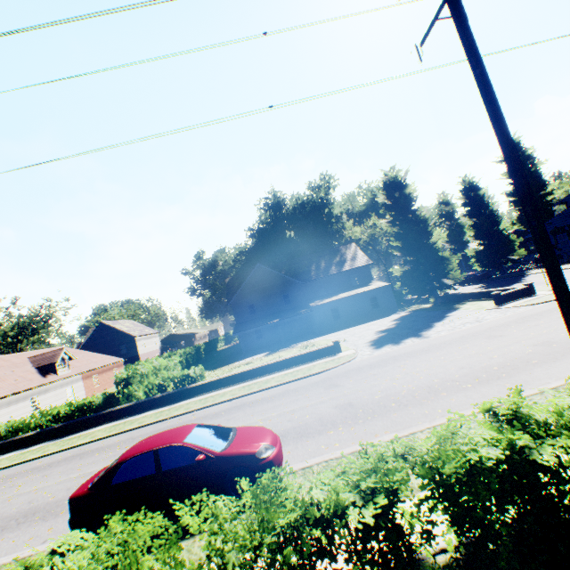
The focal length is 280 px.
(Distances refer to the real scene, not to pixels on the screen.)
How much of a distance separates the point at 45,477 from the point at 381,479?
15.0 meters

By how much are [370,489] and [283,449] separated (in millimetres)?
5681

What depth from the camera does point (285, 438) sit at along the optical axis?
905 cm

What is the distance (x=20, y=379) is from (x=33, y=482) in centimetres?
2518

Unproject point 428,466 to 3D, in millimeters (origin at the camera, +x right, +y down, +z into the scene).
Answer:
(1640, 2067, 3250)

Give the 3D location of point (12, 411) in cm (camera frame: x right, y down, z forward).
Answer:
(-2582, 1192, 2695)

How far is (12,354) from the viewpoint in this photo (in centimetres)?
3394

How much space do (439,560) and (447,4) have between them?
9.63 m

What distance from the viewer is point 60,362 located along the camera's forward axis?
35.8m

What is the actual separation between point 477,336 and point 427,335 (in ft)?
10.6

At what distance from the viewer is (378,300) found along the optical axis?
1382 inches

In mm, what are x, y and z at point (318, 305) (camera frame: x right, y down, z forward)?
(4072, 2552, 34750)

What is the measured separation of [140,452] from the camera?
22.1 feet

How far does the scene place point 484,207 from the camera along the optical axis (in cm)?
4181

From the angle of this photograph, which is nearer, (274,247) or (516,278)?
(516,278)

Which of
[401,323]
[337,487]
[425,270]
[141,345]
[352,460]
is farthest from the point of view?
[141,345]

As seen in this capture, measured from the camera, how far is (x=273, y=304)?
130 feet

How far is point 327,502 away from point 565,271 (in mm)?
37074

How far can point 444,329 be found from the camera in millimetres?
17375

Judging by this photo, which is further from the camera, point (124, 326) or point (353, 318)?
point (124, 326)

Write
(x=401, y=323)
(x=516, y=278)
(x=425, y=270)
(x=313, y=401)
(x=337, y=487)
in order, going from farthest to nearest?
(x=516, y=278) > (x=425, y=270) > (x=401, y=323) > (x=313, y=401) > (x=337, y=487)

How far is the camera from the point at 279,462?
22.4ft

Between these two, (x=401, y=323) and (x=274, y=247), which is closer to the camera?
(x=401, y=323)
